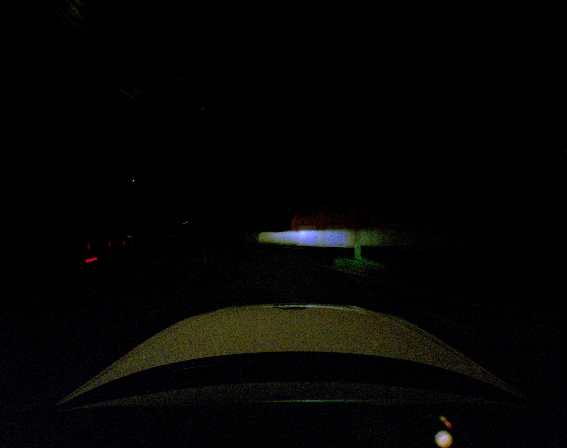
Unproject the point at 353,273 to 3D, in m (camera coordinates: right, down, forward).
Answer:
(2.18, 1.63, 6.97)

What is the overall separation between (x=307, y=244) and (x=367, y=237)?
622 cm

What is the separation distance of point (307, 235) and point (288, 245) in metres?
2.40

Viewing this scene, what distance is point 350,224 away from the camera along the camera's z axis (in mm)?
17335

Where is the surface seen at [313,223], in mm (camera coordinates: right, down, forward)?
(2468, 94, 19889)

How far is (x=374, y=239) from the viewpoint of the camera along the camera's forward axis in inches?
631

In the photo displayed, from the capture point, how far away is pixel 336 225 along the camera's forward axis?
18693 millimetres

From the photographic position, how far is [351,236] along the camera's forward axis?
56.4 feet

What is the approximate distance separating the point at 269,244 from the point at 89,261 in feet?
66.3

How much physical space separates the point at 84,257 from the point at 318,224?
55.4ft

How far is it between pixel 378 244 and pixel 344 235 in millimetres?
3174

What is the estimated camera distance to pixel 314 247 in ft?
66.5

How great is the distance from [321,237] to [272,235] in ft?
22.3

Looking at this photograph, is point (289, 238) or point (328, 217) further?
point (289, 238)

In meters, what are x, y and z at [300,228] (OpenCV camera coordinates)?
(1.31, 0.62, 21.36)

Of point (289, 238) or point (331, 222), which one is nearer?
point (331, 222)

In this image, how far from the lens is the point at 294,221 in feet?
71.2

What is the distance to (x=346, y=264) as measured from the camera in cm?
790

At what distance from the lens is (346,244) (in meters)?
18.0

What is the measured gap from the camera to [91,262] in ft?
13.5
